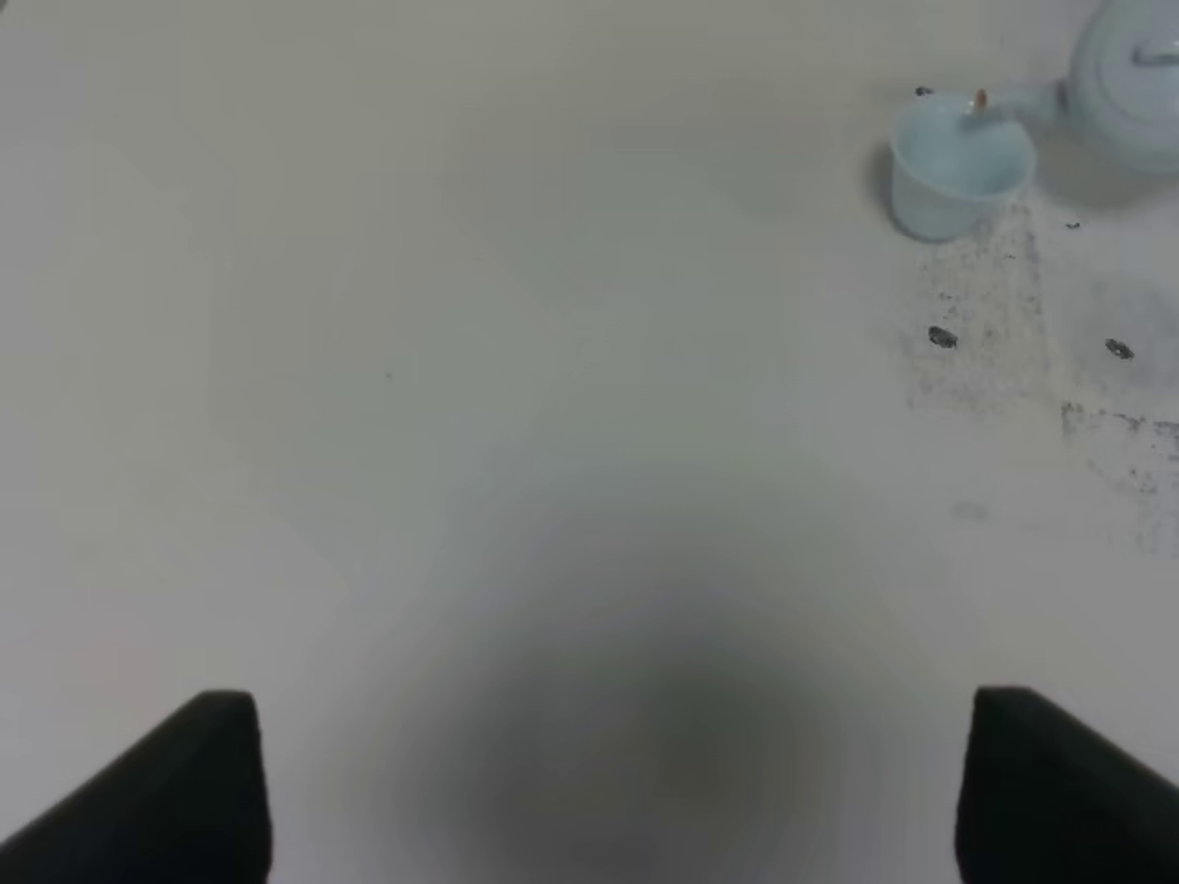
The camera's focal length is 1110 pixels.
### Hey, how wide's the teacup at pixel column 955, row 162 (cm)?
approximately 5.6 cm

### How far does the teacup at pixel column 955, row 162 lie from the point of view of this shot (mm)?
approximately 478 mm

